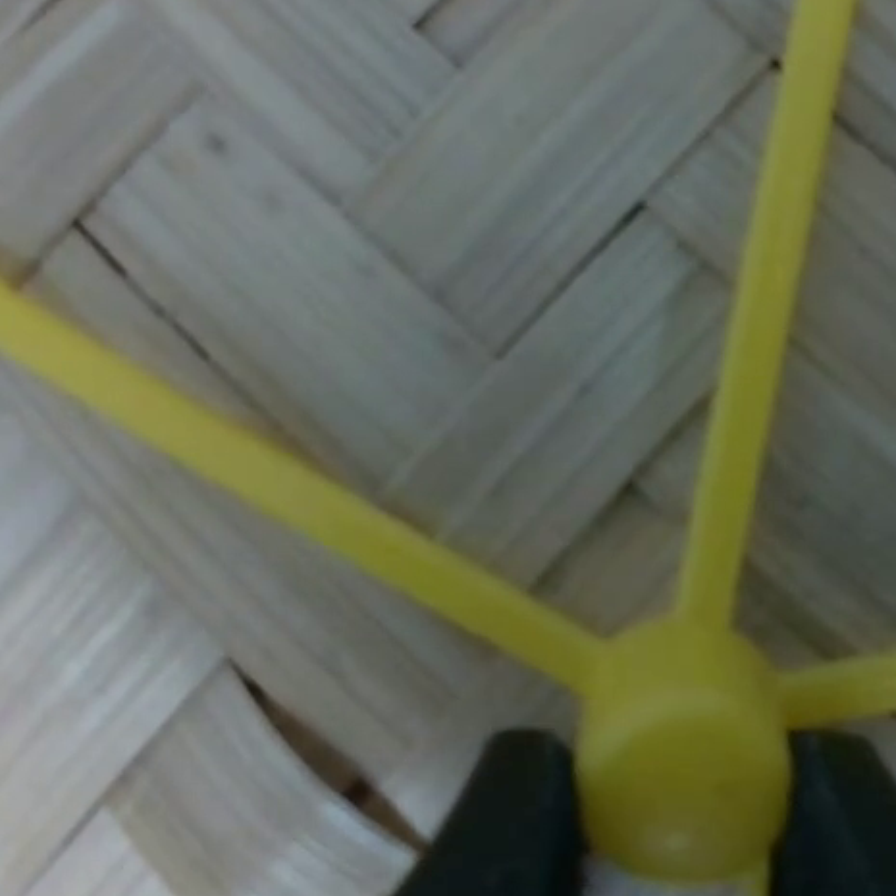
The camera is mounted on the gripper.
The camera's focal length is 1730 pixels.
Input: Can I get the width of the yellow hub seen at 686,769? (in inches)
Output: 0.5
